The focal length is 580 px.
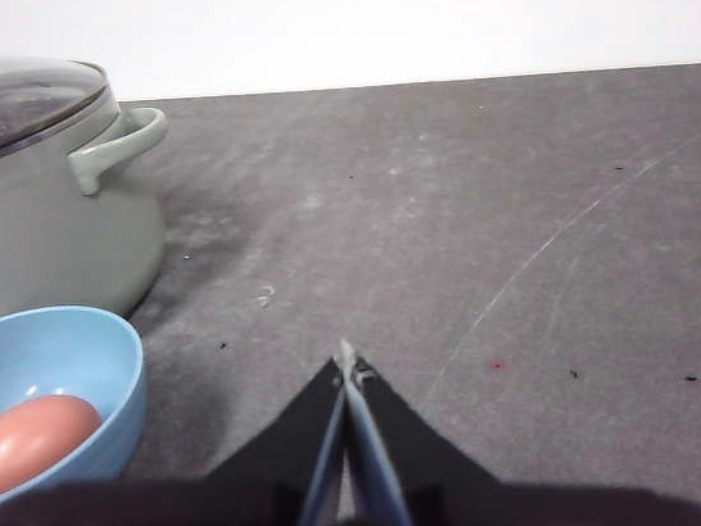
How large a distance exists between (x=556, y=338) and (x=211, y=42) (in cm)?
65.0

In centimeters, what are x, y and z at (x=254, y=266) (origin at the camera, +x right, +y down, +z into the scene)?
(-6.9, 0.2, 41.6)

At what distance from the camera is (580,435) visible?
10.23 inches

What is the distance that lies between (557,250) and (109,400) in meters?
0.285

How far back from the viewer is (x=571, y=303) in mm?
336

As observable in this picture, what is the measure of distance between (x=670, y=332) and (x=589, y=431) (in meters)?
0.085

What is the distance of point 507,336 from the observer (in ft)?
1.048

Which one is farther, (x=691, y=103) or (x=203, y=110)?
(x=203, y=110)

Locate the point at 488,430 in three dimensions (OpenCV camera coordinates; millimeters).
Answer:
(64, 77, 269)

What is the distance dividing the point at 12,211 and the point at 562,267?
1.023 feet

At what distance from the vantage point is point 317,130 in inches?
25.22

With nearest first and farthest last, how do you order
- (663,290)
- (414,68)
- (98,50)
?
(663,290), (414,68), (98,50)

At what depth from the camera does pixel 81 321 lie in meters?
0.295

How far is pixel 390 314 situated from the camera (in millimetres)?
350

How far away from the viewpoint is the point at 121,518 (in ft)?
0.174

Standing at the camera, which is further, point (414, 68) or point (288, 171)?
point (414, 68)

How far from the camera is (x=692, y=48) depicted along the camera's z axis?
2.167ft

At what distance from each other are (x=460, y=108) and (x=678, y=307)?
38.2cm

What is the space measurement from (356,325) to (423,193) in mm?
174

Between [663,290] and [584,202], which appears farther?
[584,202]

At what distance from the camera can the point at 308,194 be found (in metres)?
0.509

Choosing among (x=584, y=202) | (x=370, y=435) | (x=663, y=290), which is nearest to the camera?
(x=370, y=435)

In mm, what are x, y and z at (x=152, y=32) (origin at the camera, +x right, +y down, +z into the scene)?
(-270, -314, 789)
